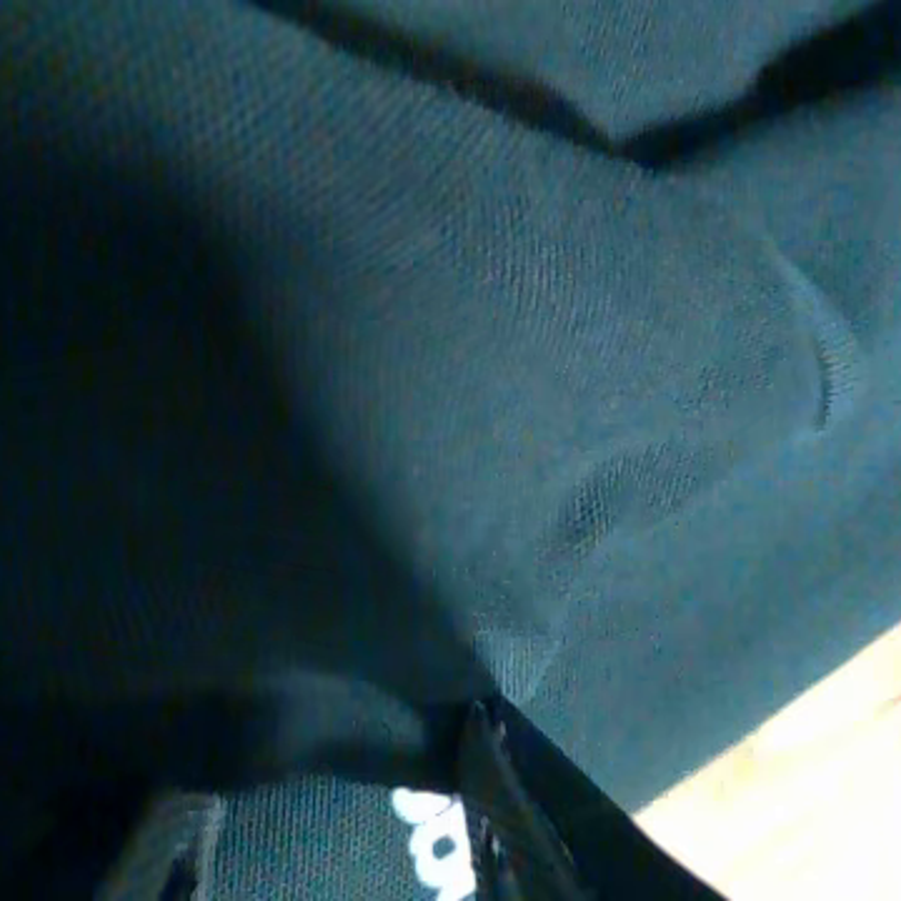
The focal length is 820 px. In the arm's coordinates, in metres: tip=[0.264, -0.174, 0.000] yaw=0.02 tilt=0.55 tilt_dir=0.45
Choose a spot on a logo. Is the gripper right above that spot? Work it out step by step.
Logo: pixel (424, 842)
Where the gripper would land: (315, 723)
Error right in the picture ≈ 0.014 m
Error up in the picture ≈ -0.019 m
Picture right, in the arm's axes = (cos(yaw), sin(yaw)) = (cos(0.02), sin(0.02)) = (1.000, 0.020)
Picture up, in the arm's axes = (-sin(yaw), cos(yaw)) = (-0.020, 1.000)
Move = error right × picture right + error up × picture up = 0.014 × (1.000, 0.020) + (-0.019) × (-0.020, 1.000) = (0.014, -0.019) m
Target = tip + move = (0.264, -0.174) + (0.014, -0.019) = (0.278, -0.193) m
Length of the move = √(0.014² + (-0.019)²) = 0.024 m
Lined up (within 0.02 m)? 0.024 ≥ 0.02, so no
